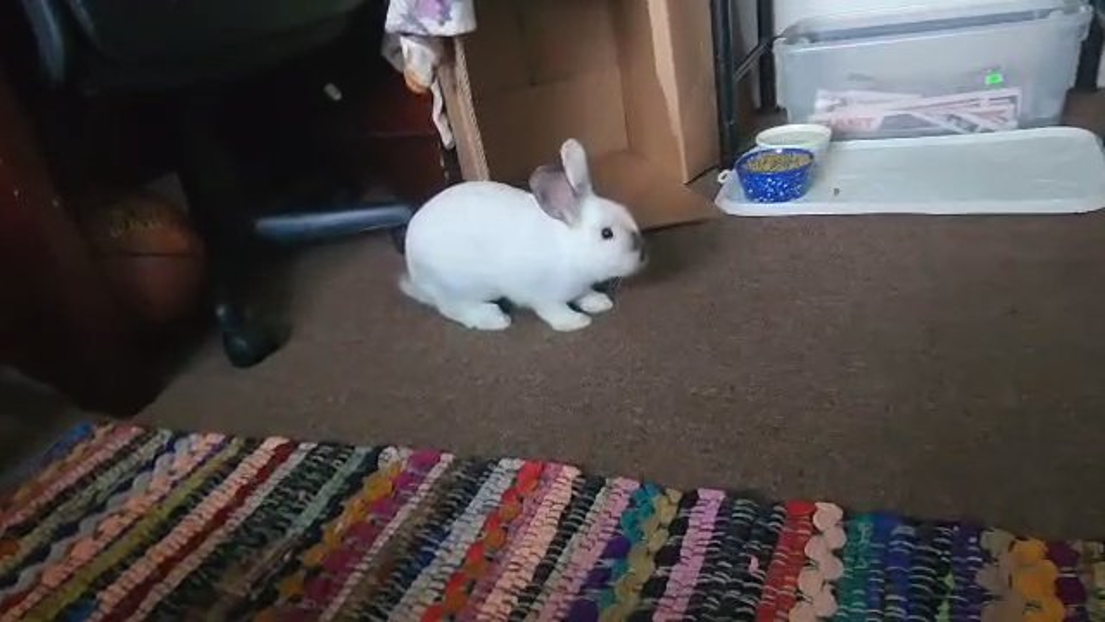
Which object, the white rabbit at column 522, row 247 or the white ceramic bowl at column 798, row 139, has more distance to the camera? the white ceramic bowl
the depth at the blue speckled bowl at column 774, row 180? around 2.10 metres
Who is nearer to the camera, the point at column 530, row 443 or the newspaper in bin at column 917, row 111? the point at column 530, row 443
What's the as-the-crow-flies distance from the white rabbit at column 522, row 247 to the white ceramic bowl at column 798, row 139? around 0.58 metres
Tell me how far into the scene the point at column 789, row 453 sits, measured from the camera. around 1.62 metres
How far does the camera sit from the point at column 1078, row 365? around 1.67 metres
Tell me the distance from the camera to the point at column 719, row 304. around 1.89 metres
